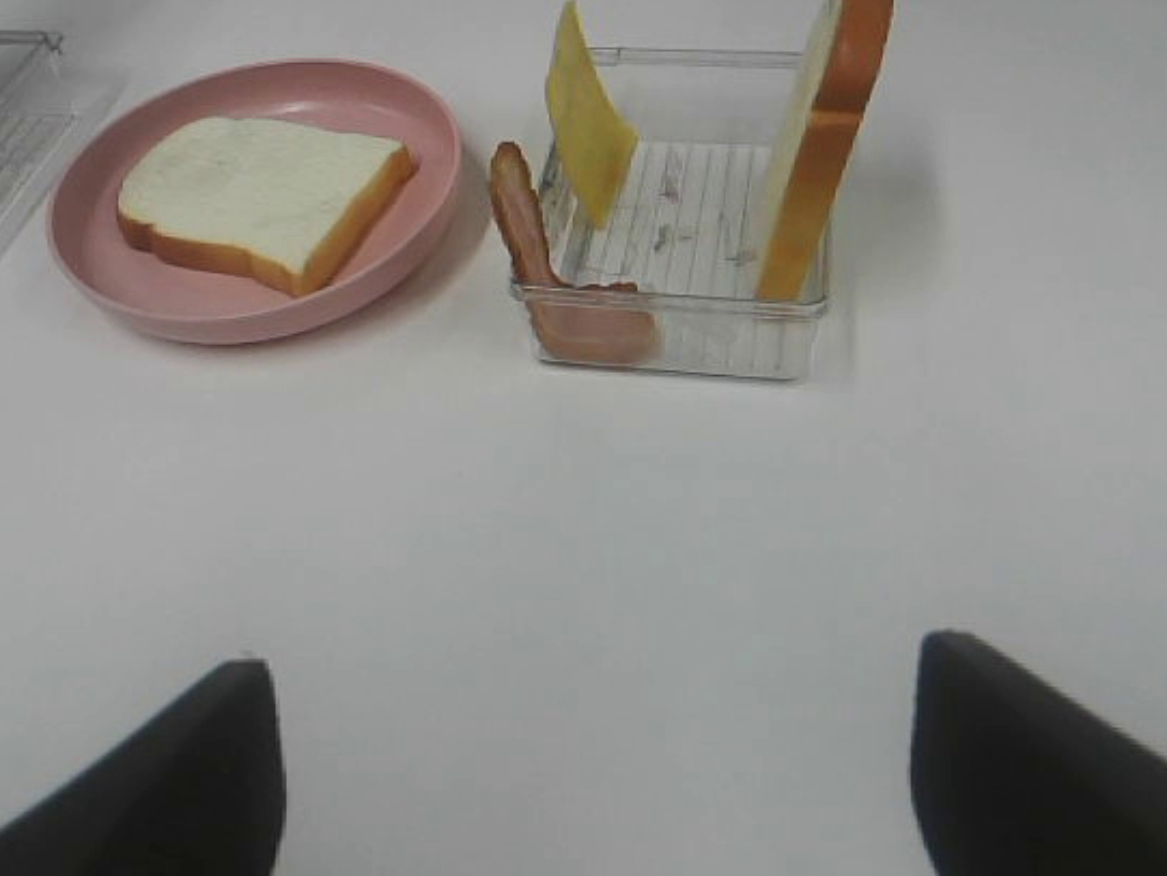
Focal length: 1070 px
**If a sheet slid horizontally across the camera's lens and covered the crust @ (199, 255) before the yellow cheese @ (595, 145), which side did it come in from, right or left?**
Left.

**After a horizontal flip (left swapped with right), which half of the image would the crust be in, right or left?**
Right.

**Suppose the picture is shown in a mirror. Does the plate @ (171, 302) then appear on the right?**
Yes.

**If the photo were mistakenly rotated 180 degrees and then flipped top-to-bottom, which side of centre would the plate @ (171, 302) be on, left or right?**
Right.

